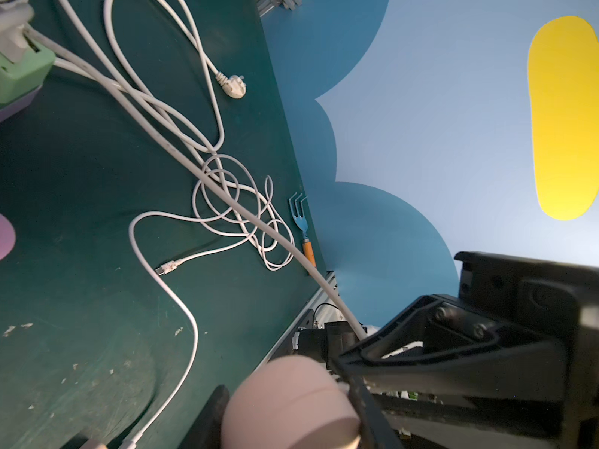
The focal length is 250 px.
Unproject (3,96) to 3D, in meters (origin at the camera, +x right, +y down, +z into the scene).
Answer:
(-0.196, -0.079, 0.162)

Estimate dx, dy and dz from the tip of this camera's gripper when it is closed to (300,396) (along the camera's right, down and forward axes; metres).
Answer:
(0.006, -0.009, -0.019)

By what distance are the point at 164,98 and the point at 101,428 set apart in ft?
1.166

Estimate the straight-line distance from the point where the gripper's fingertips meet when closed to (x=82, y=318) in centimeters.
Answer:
22.5

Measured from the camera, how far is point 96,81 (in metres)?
0.263

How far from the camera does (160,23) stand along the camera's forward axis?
1.177 feet

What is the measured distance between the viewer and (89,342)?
21.0 cm

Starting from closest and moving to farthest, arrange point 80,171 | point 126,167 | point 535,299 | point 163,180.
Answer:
point 535,299
point 80,171
point 126,167
point 163,180

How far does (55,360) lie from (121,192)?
6.11 inches

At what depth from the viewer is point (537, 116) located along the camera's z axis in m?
0.532

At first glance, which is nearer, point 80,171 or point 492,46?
point 80,171

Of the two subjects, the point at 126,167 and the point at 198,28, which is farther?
the point at 198,28

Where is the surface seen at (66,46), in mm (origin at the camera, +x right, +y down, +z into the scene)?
(-229, -162, 246)

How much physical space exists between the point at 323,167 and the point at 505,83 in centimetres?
40.3

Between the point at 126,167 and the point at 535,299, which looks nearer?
the point at 535,299

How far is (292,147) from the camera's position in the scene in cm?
68.9

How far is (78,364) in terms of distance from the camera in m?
0.200

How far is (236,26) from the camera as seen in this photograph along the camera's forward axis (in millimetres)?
539

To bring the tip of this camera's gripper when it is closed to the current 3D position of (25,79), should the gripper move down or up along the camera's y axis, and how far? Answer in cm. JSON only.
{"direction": "up", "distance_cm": 14.9}

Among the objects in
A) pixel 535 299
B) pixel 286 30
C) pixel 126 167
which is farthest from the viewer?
pixel 286 30

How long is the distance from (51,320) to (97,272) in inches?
1.94

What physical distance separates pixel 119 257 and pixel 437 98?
2.177 feet

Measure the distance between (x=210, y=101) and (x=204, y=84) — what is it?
0.025 m

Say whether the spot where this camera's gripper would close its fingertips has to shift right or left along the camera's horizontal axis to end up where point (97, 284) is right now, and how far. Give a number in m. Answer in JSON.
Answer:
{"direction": "left", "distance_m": 0.188}

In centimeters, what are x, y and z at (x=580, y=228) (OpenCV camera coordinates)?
(55.7, 0.7, 53.4)

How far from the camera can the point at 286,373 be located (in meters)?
0.079

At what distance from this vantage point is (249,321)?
1.327ft
